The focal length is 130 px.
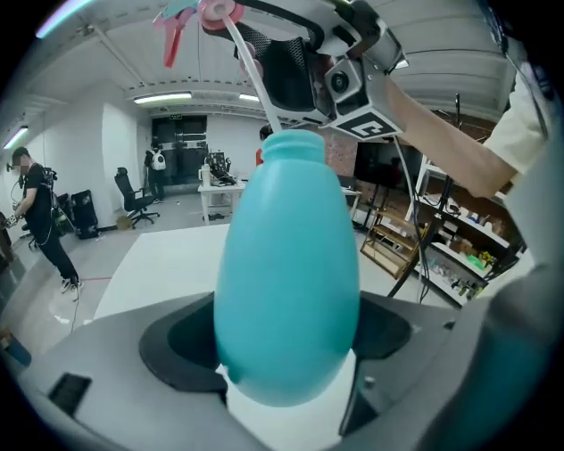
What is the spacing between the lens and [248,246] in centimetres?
6.3

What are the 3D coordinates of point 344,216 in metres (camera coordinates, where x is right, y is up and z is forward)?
(0.035, 0.005, 0.072)

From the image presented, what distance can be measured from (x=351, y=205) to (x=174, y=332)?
333.4 cm

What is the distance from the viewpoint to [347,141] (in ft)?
8.93

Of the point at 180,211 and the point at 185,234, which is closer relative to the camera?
the point at 185,234

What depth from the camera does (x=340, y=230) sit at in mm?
68

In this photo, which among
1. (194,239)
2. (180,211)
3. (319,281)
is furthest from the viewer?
(180,211)

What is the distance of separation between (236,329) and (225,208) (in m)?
2.76

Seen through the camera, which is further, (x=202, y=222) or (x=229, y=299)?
(x=202, y=222)

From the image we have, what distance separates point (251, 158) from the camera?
4305 millimetres

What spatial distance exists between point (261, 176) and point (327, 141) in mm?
4066

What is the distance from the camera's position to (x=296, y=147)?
0.07m

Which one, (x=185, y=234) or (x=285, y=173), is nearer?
(x=285, y=173)

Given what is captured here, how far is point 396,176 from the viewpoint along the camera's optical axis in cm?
174.8

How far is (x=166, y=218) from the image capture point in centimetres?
231.4

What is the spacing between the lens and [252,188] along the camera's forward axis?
7.5 cm

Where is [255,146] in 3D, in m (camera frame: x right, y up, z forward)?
(-0.898, 2.730, 4.208)

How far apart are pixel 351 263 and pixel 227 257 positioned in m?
0.07

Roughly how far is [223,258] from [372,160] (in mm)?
2851

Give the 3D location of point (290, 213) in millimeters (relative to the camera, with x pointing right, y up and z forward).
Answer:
(4, 6, 63)

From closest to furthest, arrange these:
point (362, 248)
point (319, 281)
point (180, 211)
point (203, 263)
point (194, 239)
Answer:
point (319, 281) → point (203, 263) → point (194, 239) → point (362, 248) → point (180, 211)

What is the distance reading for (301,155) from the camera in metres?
0.07

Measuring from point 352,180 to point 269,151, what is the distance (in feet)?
10.62
